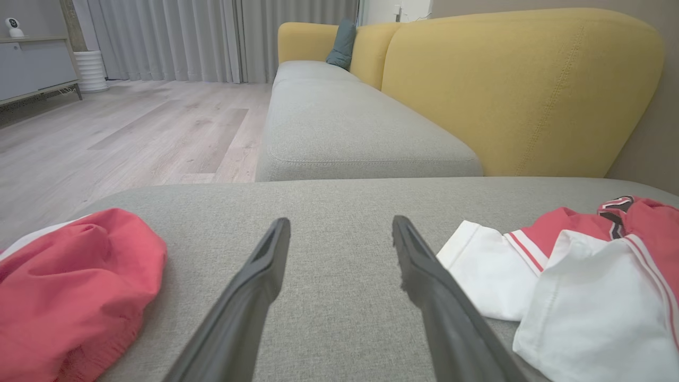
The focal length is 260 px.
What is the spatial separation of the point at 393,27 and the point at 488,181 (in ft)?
4.645

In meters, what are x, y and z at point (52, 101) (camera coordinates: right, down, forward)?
(-2.471, -0.871, 2.081)

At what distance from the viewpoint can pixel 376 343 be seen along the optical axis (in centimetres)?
18.4

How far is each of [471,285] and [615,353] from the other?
99 millimetres

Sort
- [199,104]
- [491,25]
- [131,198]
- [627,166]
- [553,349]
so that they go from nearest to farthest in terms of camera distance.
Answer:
[553,349] < [131,198] < [627,166] < [491,25] < [199,104]

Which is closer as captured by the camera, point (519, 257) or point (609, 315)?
point (609, 315)

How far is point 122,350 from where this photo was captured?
162 millimetres

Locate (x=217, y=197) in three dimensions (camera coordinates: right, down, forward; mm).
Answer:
(-166, -8, 353)

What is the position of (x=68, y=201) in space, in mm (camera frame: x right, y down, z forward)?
(-1019, -5, 926)

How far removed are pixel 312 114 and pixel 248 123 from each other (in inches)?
49.94

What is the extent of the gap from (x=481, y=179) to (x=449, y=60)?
1.995ft

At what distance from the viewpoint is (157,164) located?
1226 millimetres

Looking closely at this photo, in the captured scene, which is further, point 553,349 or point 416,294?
point 553,349

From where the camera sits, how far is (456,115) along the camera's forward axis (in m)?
0.818

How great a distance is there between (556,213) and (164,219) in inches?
17.24

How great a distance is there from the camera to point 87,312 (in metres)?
0.144

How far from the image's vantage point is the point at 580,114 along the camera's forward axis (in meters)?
0.535

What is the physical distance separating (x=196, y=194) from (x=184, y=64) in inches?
143.67

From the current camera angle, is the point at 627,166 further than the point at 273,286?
Yes

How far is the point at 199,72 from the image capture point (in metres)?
3.173

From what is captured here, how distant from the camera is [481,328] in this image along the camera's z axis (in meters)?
0.060

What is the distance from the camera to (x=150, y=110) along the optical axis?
78.42 inches

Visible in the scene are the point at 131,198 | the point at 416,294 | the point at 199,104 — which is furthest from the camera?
the point at 199,104
